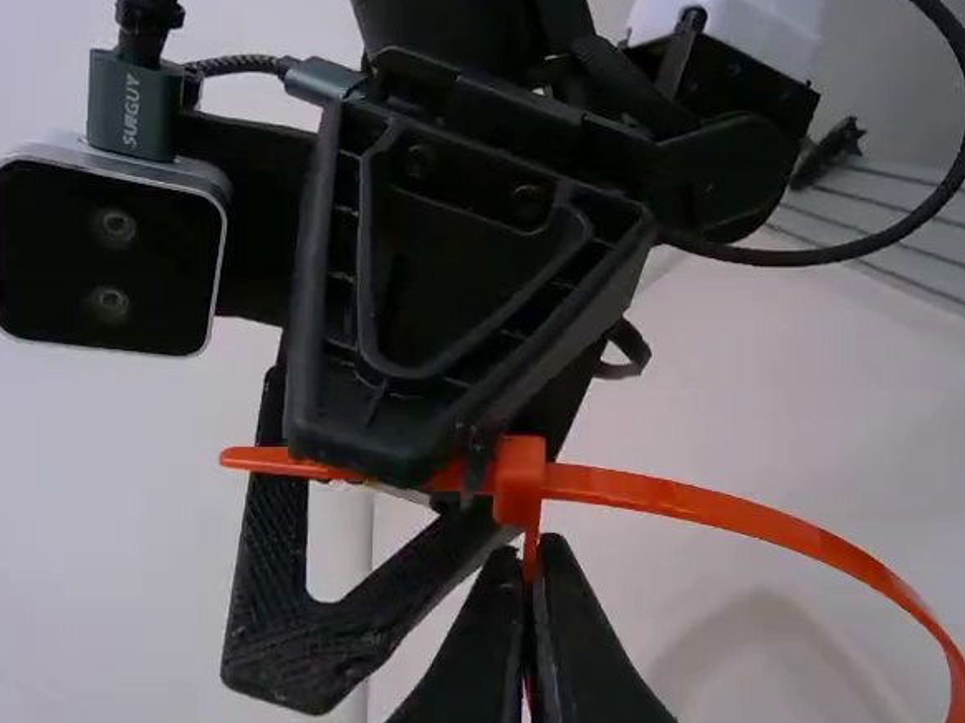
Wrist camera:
how much sideways and how much vertical for the gripper to target the strap at <522, 480> Shift it 0.1 cm left and 1.9 cm up.
